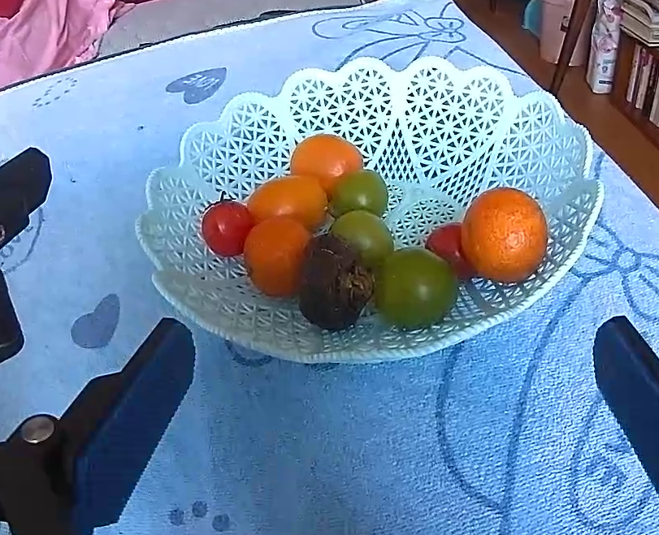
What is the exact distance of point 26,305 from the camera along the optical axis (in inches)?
10.74

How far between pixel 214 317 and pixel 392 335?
6.8cm

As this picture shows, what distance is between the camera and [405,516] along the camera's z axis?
0.165m

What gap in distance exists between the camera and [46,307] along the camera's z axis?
270 millimetres

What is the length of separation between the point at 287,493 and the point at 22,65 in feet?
5.108

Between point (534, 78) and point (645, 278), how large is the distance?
1.930 meters

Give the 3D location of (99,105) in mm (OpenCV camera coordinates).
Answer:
(-238, -153, 450)

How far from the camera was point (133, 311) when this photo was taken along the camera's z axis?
0.262m

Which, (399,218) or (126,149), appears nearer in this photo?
(399,218)

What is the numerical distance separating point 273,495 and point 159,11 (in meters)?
2.160

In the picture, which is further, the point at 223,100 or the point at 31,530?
the point at 223,100

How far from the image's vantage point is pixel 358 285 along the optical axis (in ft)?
0.690

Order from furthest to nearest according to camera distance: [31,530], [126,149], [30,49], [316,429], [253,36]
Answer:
[30,49], [253,36], [126,149], [316,429], [31,530]

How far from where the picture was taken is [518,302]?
16.3 cm

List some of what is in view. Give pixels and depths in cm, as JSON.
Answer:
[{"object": "blue cloth", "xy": [355, 503], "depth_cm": 17.3}, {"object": "basket", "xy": [436, 105], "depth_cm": 28.9}]

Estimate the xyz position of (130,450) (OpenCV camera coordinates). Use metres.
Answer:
(-0.038, 0.036, 0.086)

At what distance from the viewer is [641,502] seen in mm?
146

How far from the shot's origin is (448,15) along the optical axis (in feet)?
1.600
